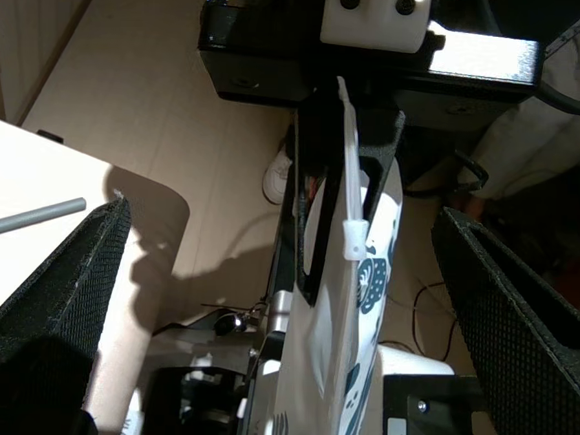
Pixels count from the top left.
farther-by the hanging printed bag seen at <352, 300> vs the surface at <48, 298> (cm) = 4.9
closer to camera (the surface at <468, 414> vs the surface at <26, 335>) = surface at <26, 335>
the surface at <468, 414> / the hanging printed bag seen at <352, 300> distance (cm) = 17.4
the surface at <217, 291> depth (cm) = 112.5
depth offset the surface at <158, 120> relative to the surface at <530, 413> (cm) = 120.8
camera depth of the surface at <15, 225> (cm) = 31.2
spatial distance the surface at <530, 413> to the surface at <48, 298> (cm) = 9.4
est. distance the surface at <217, 291> to the surface at <15, 225> (cm) = 83.7
